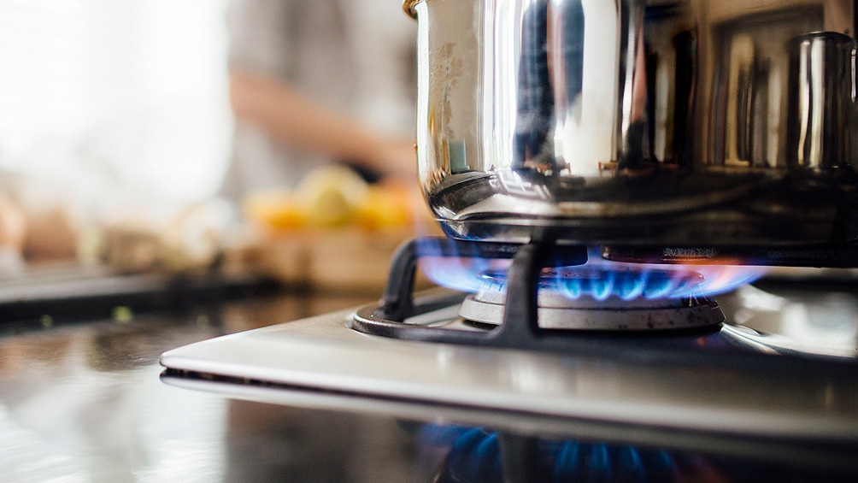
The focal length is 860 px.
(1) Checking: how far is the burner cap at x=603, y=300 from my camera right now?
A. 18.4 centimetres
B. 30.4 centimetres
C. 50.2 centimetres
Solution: B
